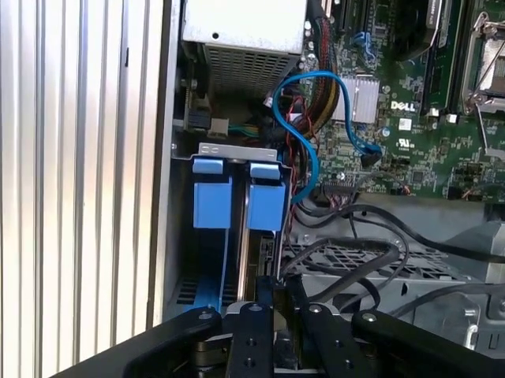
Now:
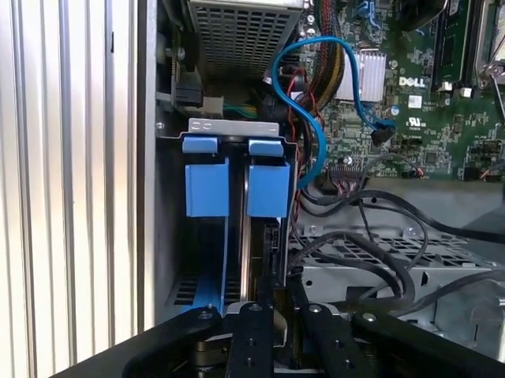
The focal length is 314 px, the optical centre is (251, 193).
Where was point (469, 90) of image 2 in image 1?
[455, 116]
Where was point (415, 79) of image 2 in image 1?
[406, 104]
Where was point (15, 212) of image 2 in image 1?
[29, 211]
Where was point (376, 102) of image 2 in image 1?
[369, 124]
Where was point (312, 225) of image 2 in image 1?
[305, 234]
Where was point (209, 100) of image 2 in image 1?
[216, 122]
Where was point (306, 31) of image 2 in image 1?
[307, 55]
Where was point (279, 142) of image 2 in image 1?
[277, 167]
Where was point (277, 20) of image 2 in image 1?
[279, 60]
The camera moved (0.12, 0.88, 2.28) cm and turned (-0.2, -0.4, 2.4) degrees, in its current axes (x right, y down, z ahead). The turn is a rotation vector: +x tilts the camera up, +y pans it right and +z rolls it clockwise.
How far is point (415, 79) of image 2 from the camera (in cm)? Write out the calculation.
Same point in image 1: (406, 104)
Lens distortion: small
With the camera's turn undone = (406, 104) rotated by (0.2, 0.4, -2.4) degrees = (405, 96)
Shift in y = 96 - 79 = 17 px
Pixels from centre = 96 - 193 = -97 px
Depth = (focal length * move down - pixels from centre * move ahead) / shift = (314 * 0.88 - (-97) * 2.28) / 17 = (276.32 - (-221.16)) / 17 = 497.48 / 17 = 29.3 cm
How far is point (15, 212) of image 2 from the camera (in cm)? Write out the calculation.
Same point in image 1: (29, 211)
Lens distortion: small
With the camera's turn undone = (29, 211) rotated by (0.2, 0.4, -2.4) degrees = (33, 219)
Shift in x = 33 - 15 = 18 px
Pixels from centre = 33 - 251 = -218 px
Depth = (focal length * move right - pixels from centre * move ahead) / shift = (314 * 0.12 - (-218) * 2.28) / 18 = (37.68 - (-497.04)) / 18 = 534.72 / 18 = 29.7 cm
